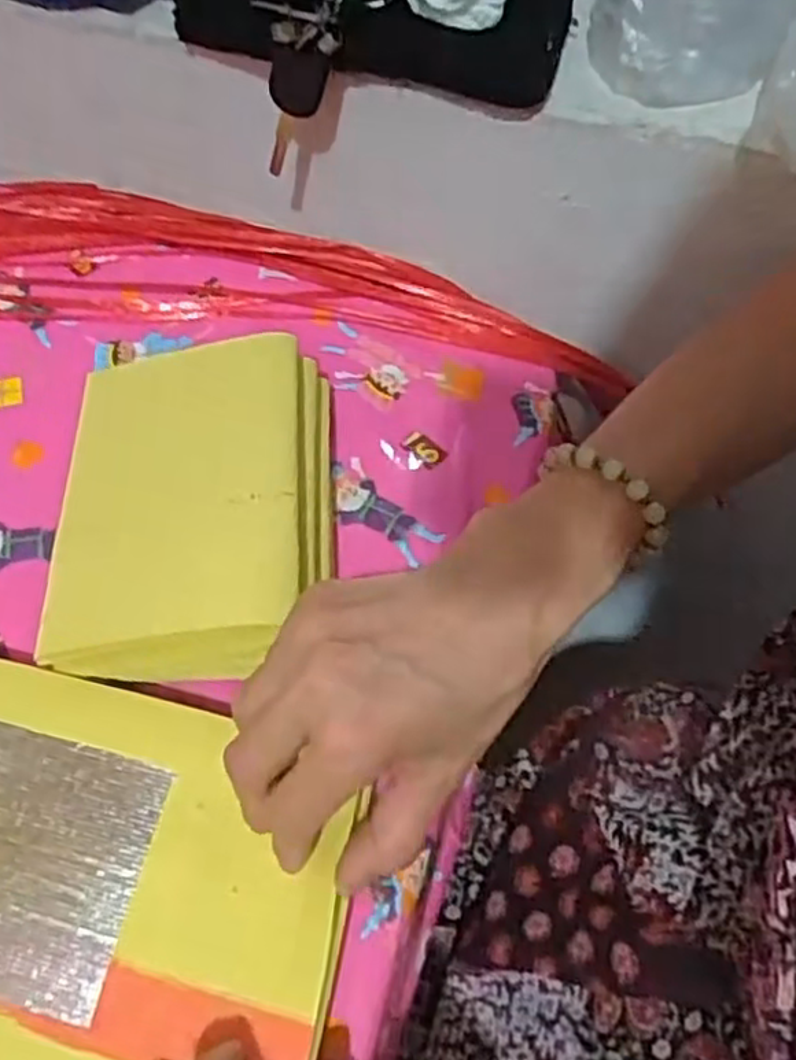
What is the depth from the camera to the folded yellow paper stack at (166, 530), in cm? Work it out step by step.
Edge pixels: (190, 347), (190, 682)
Physical size across the line of sight ≈ 16.0 cm
Apparent size = 682 - 347 = 335 px
Focal length ≈ 870 px
Distance from the camera = focal length * physical size / apparent size = 870 * 16.0 / 335 = 41.6 cm
